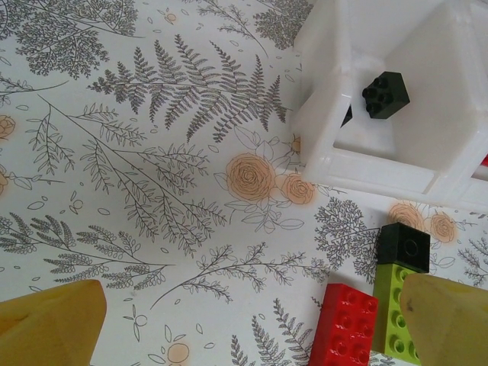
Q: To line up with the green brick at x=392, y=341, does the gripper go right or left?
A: right
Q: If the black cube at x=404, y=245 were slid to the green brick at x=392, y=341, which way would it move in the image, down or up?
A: down
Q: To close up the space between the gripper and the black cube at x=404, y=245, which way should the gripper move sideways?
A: right
